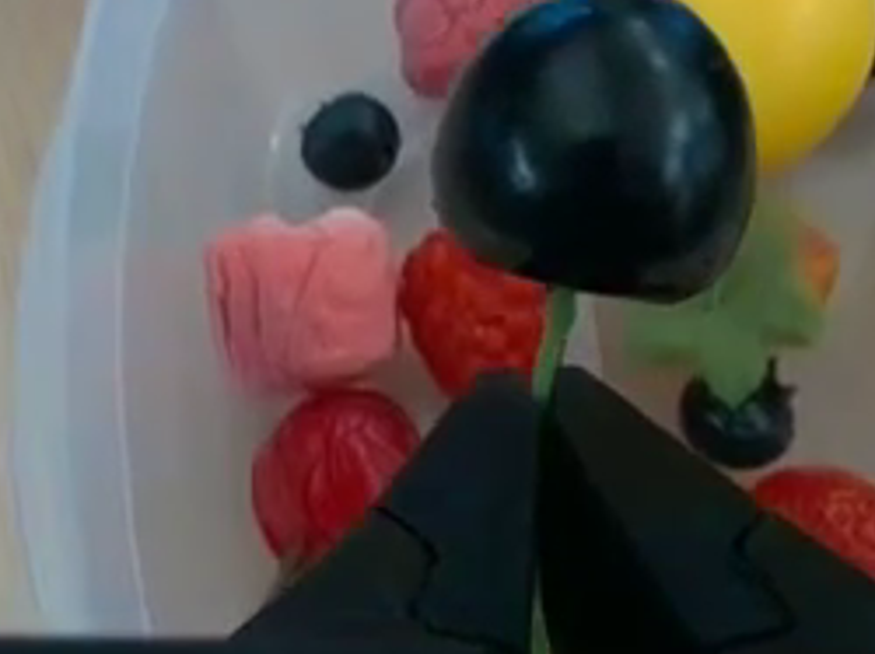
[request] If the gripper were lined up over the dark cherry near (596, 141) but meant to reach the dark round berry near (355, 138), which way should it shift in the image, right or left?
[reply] left
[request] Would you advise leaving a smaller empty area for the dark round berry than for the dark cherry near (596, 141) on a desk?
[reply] yes
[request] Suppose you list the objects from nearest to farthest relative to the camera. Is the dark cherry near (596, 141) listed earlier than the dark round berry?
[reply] yes
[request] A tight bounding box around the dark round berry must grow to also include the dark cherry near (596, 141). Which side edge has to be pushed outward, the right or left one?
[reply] right
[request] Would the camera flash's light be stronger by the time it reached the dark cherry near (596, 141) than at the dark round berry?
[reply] yes
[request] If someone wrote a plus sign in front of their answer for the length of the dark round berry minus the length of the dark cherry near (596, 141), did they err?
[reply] yes
